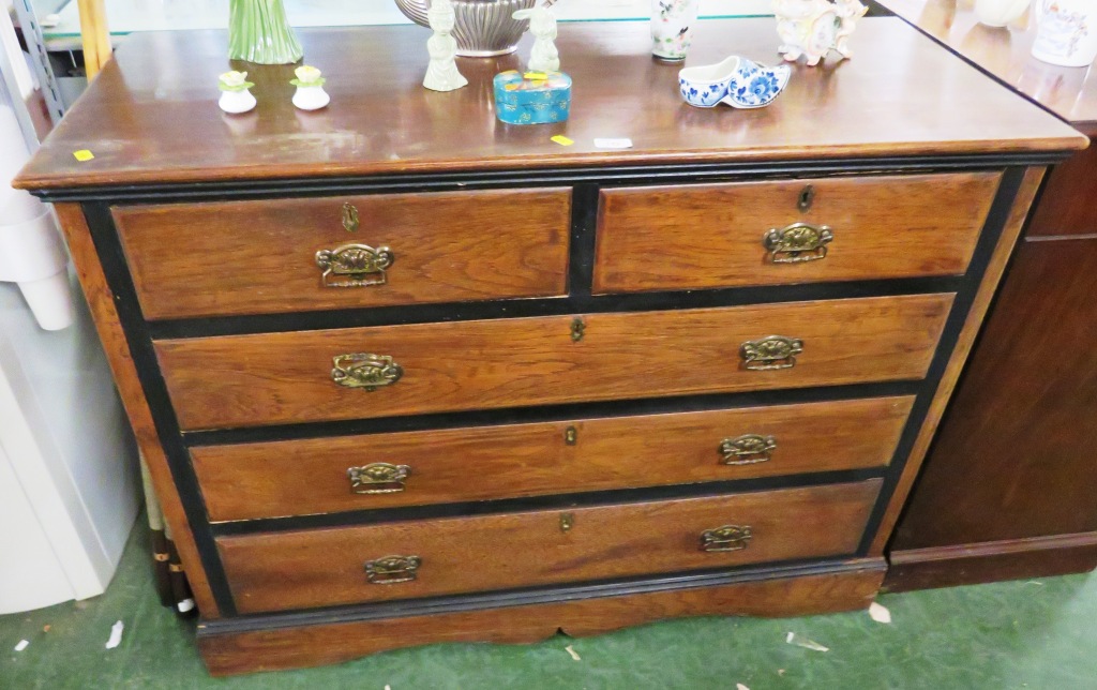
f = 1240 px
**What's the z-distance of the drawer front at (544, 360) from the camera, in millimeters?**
1397 millimeters

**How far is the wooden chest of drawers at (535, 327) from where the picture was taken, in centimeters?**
136.8 centimeters

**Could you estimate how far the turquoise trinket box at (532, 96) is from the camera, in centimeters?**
128.7 centimeters

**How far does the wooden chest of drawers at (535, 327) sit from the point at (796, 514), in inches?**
19.0 inches

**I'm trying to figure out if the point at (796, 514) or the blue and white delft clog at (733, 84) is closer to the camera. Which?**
The blue and white delft clog at (733, 84)

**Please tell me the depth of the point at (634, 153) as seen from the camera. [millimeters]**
1256 millimeters

